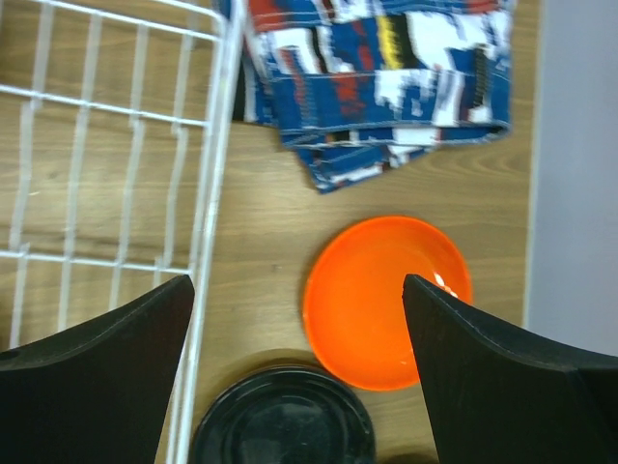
**what depth is pixel (161, 21) at
Use inches.**
~11.1 in

**Figure out whether the orange plate located at (377, 299) or the blue-red patterned cloth located at (377, 78) is nearer the camera.**
The blue-red patterned cloth

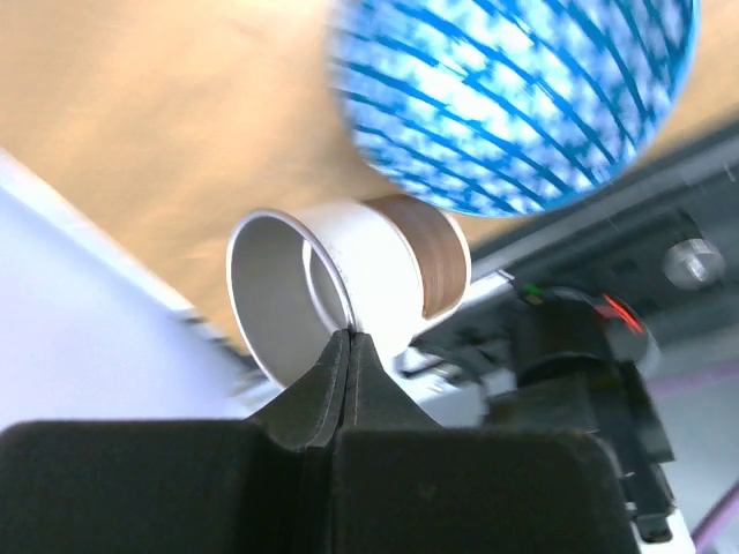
**what depth is the tan-brown cup located at (381, 278) at
Use inches.**
~6.0 in

